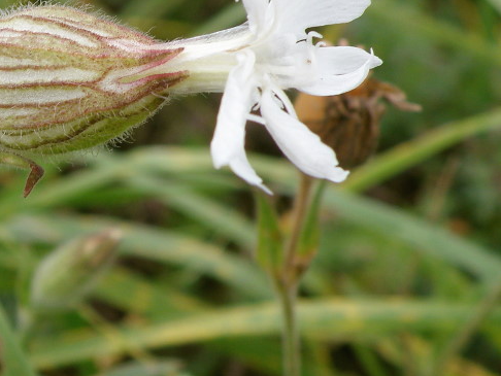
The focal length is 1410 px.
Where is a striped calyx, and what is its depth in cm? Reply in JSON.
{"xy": [62, 78], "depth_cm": 13.3}
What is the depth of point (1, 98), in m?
0.135
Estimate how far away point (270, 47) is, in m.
0.128
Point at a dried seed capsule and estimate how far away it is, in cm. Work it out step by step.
Location: (352, 118)
Edges: (310, 130), (418, 104)
Size in the image = sqrt((418 - 310)^2 + (130 - 104)^2) = 111 px
Real size ≈ 1.3 cm
Distance = focal length * real size / size in the image = 1410 * 1.3 / 111 = 16.5 cm
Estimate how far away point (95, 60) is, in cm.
13.3
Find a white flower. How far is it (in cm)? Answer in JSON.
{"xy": [282, 38], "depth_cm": 12.7}
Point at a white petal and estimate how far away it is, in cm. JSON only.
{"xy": [236, 122], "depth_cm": 11.8}
